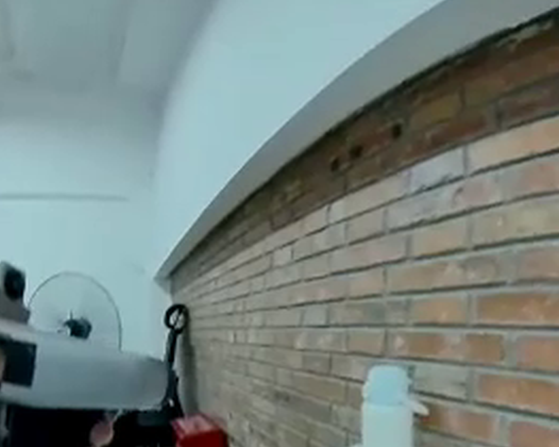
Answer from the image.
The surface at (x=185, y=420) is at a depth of 148 centimeters.
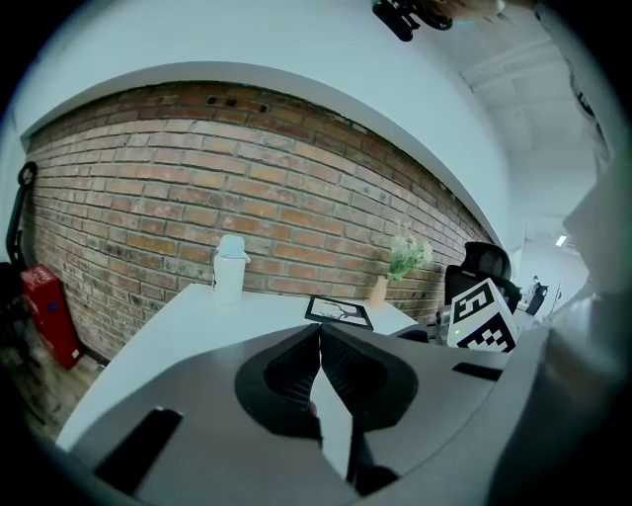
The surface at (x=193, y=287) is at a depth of 38 centimeters.
